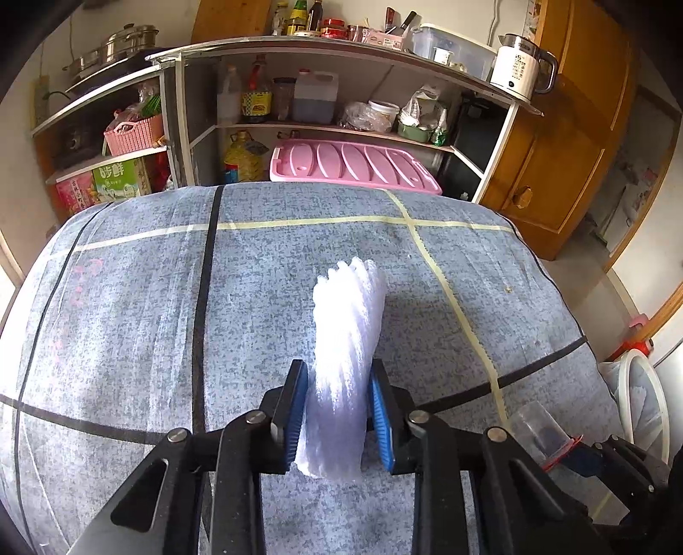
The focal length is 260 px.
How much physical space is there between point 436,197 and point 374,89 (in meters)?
0.956

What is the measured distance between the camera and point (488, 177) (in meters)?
0.743

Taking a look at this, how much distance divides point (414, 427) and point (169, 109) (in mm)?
848

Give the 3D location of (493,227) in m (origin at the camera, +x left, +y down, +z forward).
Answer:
(-0.174, -0.080, 0.251)

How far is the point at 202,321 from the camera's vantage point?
0.139 m

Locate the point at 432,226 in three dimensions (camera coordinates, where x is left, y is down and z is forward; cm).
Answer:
(-8.8, -6.8, 23.0)

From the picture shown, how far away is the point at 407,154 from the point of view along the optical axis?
0.923m

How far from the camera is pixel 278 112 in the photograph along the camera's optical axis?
31.50 inches

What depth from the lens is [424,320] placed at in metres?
0.162

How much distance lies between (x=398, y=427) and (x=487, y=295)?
0.156 metres

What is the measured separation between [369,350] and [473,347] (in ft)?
0.272

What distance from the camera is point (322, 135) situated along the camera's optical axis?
885 mm

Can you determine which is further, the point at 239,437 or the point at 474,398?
the point at 474,398

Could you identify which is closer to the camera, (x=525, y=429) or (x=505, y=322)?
(x=525, y=429)

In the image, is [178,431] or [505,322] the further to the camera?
[505,322]

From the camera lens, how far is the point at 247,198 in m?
0.213

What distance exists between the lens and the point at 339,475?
94 mm

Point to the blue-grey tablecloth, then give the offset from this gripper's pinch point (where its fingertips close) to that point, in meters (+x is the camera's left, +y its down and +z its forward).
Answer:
(128, 299), offset (0.143, -0.034, 0.006)
